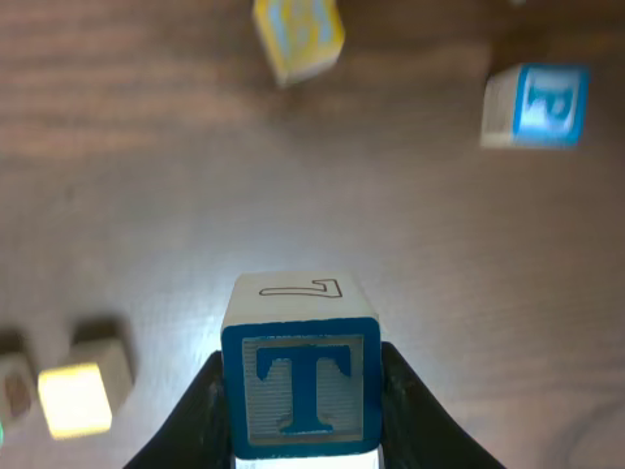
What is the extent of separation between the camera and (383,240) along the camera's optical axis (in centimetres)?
21.8

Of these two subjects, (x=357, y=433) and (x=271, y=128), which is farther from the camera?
(x=271, y=128)

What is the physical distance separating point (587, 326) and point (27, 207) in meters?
0.298

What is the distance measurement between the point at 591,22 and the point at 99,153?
0.246 metres

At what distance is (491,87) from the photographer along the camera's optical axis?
0.658ft

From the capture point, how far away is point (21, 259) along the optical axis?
0.208 meters

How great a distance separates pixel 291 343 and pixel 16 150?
0.196 metres

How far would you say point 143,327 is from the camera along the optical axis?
8.58 inches

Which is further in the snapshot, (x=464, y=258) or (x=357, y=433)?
(x=464, y=258)

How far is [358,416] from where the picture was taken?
82 millimetres

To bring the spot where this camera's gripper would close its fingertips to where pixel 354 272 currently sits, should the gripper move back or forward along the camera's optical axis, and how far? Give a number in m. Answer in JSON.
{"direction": "forward", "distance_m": 0.125}

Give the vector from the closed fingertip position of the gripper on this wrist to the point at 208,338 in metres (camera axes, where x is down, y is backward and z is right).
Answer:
(0.020, -0.126, -0.050)

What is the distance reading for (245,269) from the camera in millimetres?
216

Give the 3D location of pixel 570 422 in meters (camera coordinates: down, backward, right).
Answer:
(0.105, -0.241, 0.144)

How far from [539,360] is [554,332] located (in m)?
0.017

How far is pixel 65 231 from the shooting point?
20.7 centimetres

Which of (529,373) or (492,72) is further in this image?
(529,373)

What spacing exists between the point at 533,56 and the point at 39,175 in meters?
0.248

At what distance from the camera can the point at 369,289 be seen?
0.727 ft

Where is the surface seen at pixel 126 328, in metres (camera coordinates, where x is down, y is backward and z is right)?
(0.050, -0.218, -0.098)

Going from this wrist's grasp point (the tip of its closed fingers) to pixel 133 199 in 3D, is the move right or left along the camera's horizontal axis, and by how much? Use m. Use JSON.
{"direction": "left", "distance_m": 0.085}

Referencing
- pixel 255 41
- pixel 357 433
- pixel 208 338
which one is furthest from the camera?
pixel 208 338

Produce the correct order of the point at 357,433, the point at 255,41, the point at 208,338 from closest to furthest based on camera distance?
the point at 357,433 → the point at 255,41 → the point at 208,338

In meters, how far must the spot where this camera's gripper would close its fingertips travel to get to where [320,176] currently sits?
0.132

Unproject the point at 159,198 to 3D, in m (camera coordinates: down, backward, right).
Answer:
(-0.018, -0.208, -0.077)

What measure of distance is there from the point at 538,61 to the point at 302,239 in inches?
5.63

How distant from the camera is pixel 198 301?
217 mm
